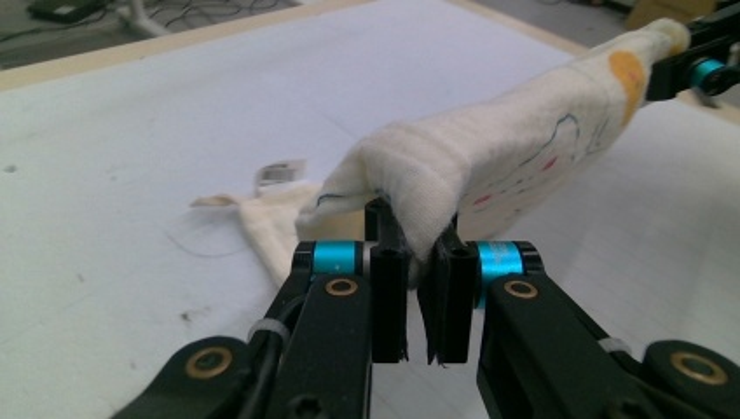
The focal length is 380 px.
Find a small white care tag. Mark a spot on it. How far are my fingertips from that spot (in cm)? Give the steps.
Where the fingertips would meet: pixel (402, 234), depth ≈ 11.4 cm
Small white care tag: pixel (278, 177), depth ≈ 24.1 cm
Ahead = object depth − fingertip depth = 24.1 − 11.4 = 12.7 cm
Right of the fingertips ≈ -6.8 cm
Down from the fingertips ≈ -2.8 cm
Total distance = √(ahead² + right² + down²) = √(12.7² + (-6.8)² + (-2.8)²) = 14.7 cm
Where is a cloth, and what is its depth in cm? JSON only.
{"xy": [473, 161], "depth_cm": 10.7}
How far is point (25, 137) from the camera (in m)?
0.246
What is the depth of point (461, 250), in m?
0.081
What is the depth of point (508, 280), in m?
0.072
